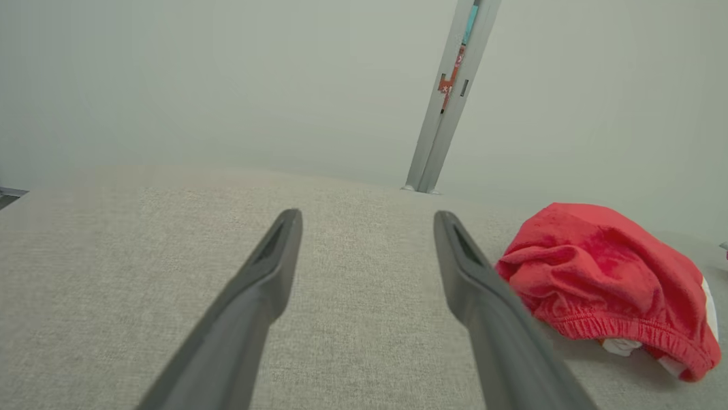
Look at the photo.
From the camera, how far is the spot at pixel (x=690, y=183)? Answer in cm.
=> Depth: 85.1 centimeters.
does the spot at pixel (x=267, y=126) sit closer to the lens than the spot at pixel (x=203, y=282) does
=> no
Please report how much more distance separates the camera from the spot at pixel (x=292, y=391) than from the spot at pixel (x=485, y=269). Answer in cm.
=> 11.7 centimeters behind.
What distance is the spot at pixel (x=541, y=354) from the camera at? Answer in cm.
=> Approximately 6.2 centimeters.
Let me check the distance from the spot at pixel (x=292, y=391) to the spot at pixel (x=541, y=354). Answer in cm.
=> Roughly 17.7 centimeters in a straight line.
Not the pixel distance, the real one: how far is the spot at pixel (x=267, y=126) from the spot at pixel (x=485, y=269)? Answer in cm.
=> Around 70.3 centimeters.
